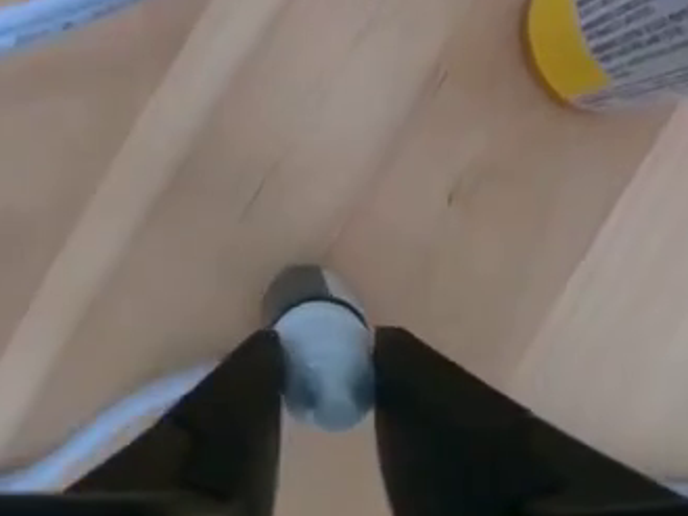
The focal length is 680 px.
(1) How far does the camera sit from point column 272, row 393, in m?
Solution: Around 0.08 metres.
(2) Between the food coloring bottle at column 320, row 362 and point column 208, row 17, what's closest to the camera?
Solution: It looks like the food coloring bottle at column 320, row 362 is nearer.
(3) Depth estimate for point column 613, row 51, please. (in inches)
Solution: The depth is 5 inches.
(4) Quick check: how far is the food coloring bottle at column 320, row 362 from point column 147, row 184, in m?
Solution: Best guess: 0.06 metres.
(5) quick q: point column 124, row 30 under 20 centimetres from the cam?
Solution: Yes
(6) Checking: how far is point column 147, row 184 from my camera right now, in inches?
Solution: Roughly 5 inches.
